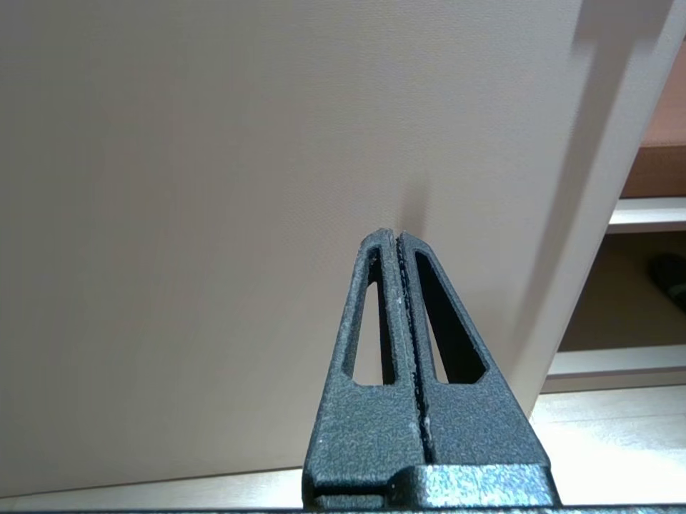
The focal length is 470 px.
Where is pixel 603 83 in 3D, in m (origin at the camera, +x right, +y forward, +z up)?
(0.234, 0.413, 0.156)

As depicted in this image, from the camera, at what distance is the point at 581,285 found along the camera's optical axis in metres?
0.576

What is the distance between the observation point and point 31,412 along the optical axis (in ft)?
2.183

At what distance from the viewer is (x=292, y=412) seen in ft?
2.335

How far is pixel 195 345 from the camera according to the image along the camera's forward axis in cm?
59.7

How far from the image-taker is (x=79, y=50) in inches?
14.56

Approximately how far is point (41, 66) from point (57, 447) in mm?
609

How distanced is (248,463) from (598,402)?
67.0 centimetres

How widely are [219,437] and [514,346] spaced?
1.558 ft

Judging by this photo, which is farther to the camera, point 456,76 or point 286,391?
point 286,391

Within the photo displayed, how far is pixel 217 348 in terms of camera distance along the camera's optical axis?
605mm

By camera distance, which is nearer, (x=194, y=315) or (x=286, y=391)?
(x=194, y=315)

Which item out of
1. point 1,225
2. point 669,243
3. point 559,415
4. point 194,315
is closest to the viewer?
point 1,225

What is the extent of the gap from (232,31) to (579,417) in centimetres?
87.7

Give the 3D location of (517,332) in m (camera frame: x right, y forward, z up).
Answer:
(0.235, 0.625, -0.102)

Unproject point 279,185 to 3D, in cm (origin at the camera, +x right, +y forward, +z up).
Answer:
(-6.2, 45.9, 7.0)

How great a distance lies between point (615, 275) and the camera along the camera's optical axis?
1048mm

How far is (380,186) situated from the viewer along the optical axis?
0.468 metres

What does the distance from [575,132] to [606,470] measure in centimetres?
64.7

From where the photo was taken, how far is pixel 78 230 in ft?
1.561

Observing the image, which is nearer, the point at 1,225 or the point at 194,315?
the point at 1,225

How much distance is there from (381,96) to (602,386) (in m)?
0.795

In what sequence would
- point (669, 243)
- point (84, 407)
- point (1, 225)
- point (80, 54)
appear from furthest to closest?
point (669, 243) > point (84, 407) > point (1, 225) > point (80, 54)
